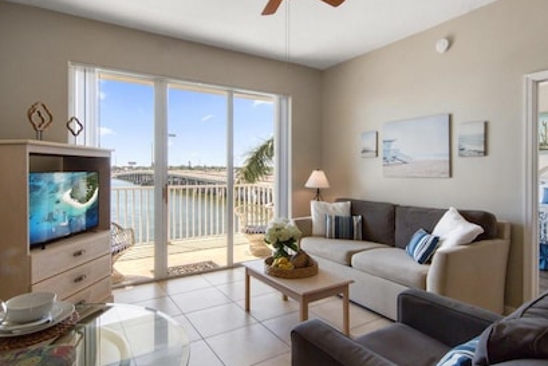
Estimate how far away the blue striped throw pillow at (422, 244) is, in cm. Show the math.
Edge pixels: (430, 232), (414, 261)
Physical size ≈ 27.6 cm
Size in the image = √((430 − 414)² + (261 − 232)²) = 33 px
Focal length ≈ 340 px
Depth = focal length × physical size / size in the image = 340 × 27.6 / 33 = 284.4 cm
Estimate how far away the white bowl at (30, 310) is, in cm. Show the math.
Edge pixels: (5, 310), (55, 302)
Physical size ≈ 19.8 cm
Size in the image = √((55 − 5)² + (310 − 302)²) = 51 px
Depth = focal length × physical size / size in the image = 340 × 19.8 / 51 = 132.0 cm
